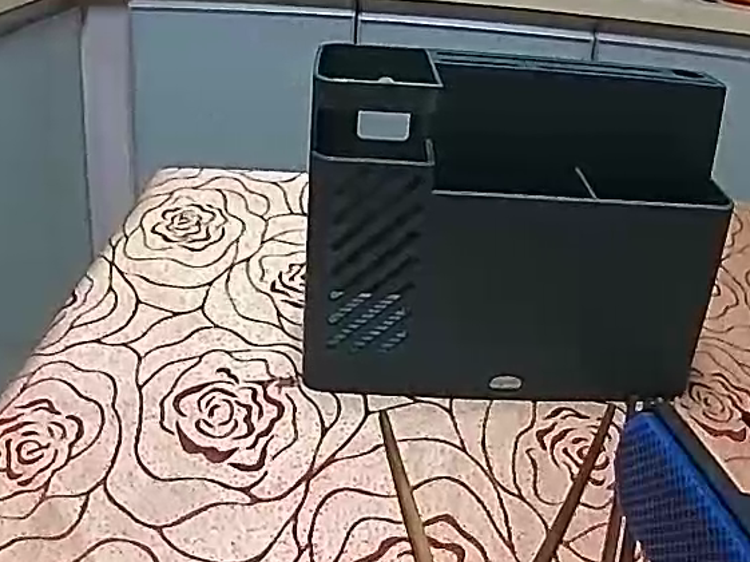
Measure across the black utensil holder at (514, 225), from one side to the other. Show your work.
Physical size: about 16.9 cm
Edges: (506, 396), (527, 61)
Size in the image = sqrt((527 - 506)^2 + (396 - 61)^2) = 336 px
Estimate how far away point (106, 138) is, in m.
1.380
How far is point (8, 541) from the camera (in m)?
0.304
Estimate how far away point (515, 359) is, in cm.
39.8
